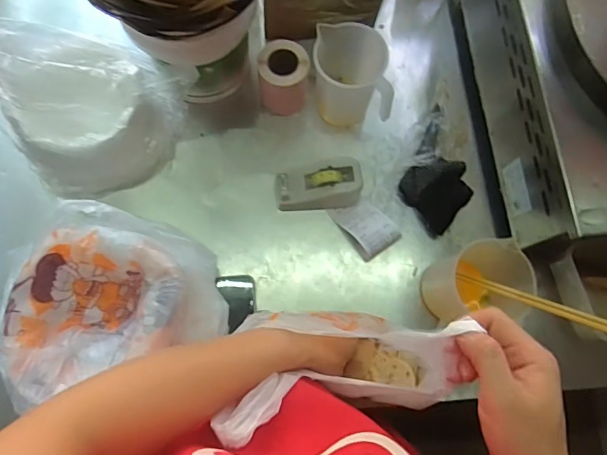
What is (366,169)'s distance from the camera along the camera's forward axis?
66.5 centimetres

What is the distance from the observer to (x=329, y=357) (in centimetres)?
44.2

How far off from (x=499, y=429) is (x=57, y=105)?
0.52m

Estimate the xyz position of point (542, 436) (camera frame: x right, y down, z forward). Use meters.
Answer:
(0.140, 0.122, 0.281)

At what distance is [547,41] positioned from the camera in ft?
1.67

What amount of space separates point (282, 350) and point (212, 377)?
0.07m

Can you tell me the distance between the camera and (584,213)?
1.548 feet

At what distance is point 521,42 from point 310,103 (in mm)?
282

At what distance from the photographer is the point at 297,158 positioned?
66.8 cm

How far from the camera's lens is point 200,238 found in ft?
2.07

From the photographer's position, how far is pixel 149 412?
0.33 m

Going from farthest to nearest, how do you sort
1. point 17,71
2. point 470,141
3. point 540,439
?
point 470,141 → point 17,71 → point 540,439

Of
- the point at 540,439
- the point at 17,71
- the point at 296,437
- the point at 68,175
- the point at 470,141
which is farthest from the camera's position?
the point at 470,141

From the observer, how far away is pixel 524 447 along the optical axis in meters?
0.28

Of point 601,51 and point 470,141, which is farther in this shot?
point 470,141

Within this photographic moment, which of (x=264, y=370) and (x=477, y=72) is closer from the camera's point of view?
(x=264, y=370)

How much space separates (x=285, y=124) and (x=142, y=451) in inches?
18.77

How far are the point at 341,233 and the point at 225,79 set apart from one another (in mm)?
274

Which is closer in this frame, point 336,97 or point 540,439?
point 540,439

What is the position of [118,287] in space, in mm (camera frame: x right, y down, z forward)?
(-227, 73, 562)

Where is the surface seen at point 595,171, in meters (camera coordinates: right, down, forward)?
(0.296, -0.058, 0.477)

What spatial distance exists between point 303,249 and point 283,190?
0.09 metres

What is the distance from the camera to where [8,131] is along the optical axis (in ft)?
1.83
